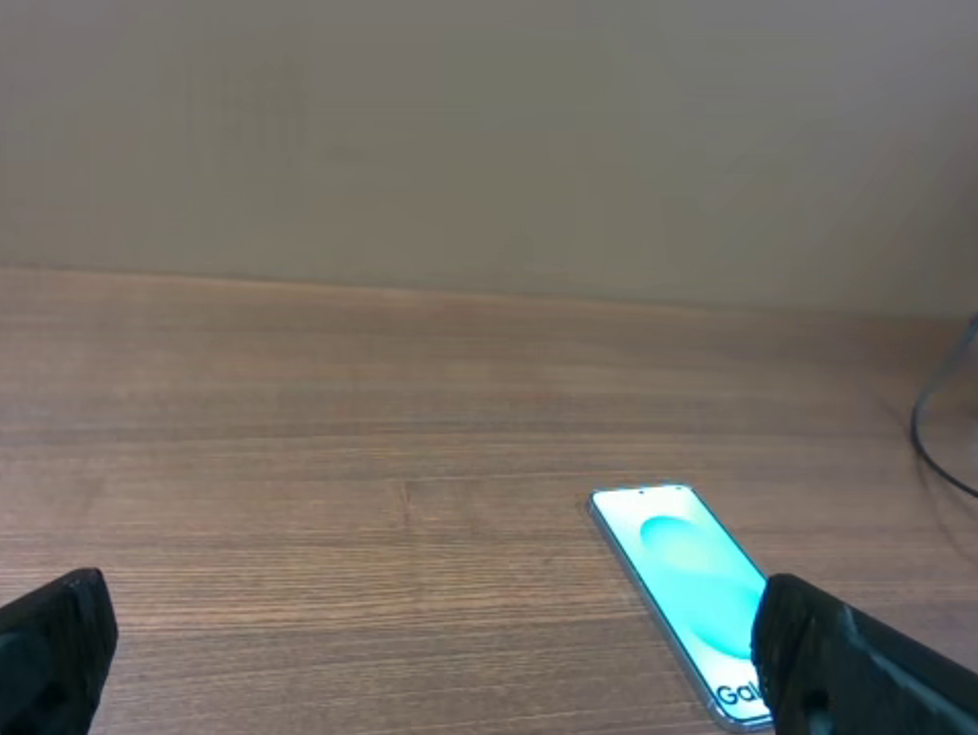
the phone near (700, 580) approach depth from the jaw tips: 18.6 cm.
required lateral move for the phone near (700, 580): Right.
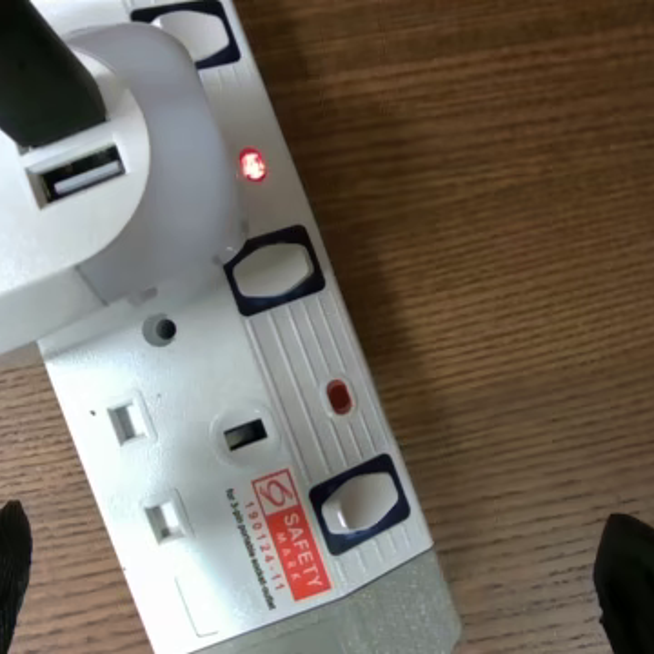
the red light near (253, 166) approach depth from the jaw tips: 5.3 cm.
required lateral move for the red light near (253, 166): Left.
